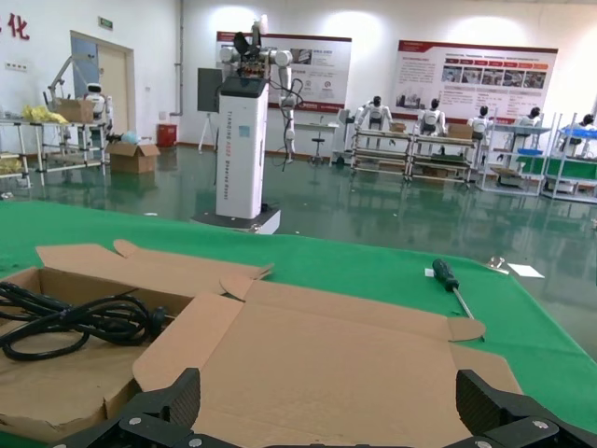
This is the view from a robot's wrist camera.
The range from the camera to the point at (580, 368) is 452 millimeters.
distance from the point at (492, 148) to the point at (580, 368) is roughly 6486 millimeters
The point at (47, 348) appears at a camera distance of 397 millimeters.
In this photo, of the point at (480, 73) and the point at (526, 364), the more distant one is the point at (480, 73).
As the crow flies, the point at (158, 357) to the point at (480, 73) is 7207 millimeters.
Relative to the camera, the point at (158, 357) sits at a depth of 309 millimeters.
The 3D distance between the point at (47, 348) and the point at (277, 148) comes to 6002 millimeters.
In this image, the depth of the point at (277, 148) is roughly 6221 millimeters.
